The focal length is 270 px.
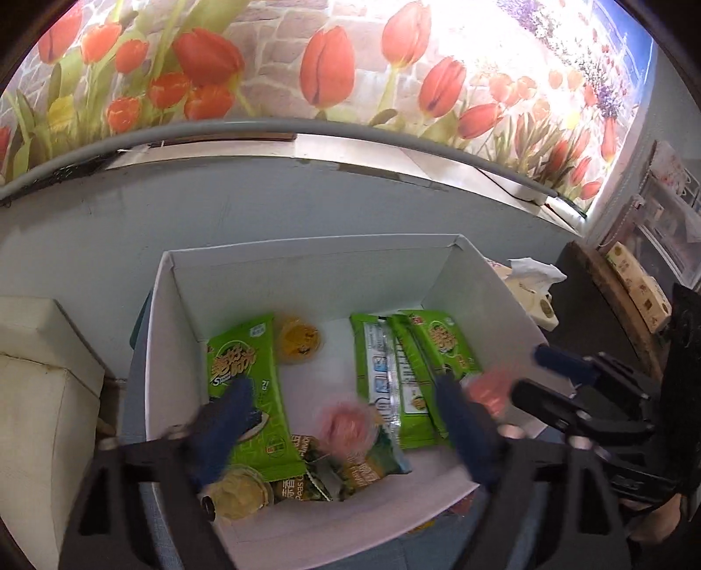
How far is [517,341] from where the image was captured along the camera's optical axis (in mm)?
218

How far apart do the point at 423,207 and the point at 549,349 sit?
0.292 meters

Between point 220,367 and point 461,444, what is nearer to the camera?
point 461,444

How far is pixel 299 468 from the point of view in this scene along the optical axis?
0.532 ft

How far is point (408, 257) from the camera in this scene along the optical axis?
0.262m

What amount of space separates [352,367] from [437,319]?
0.106 metres

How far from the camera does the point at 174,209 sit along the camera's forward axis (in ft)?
1.000

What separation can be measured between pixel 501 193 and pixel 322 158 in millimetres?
365

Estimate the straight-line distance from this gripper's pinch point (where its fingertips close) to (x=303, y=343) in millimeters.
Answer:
128

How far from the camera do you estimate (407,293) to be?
0.312 metres

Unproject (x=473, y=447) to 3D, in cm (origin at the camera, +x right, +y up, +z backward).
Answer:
(4.2, -4.7, -7.2)

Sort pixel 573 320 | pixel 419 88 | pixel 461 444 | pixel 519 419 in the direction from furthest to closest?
1. pixel 573 320
2. pixel 419 88
3. pixel 519 419
4. pixel 461 444

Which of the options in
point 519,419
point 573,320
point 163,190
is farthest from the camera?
point 573,320

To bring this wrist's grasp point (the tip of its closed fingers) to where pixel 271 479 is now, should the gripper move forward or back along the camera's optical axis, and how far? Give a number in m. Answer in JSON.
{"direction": "forward", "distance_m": 0.032}

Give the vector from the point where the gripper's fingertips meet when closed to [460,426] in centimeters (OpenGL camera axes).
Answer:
(4.1, -1.0, 4.7)

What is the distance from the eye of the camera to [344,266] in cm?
24.1

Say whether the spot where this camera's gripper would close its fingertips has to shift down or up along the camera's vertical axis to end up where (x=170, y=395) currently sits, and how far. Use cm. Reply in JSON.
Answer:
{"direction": "down", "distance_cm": 2.1}

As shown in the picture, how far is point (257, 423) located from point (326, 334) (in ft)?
0.420

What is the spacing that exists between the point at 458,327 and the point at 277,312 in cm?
20.0

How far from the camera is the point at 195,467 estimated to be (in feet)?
0.197

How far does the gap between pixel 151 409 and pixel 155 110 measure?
0.290 m

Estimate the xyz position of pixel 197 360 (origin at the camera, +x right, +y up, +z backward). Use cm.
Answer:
(-14.0, -5.5, -22.4)

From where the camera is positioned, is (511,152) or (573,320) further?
(573,320)

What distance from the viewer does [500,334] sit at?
23.7 cm

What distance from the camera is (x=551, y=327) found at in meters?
0.288

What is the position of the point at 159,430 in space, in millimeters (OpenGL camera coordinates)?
(-91, -62, -97)
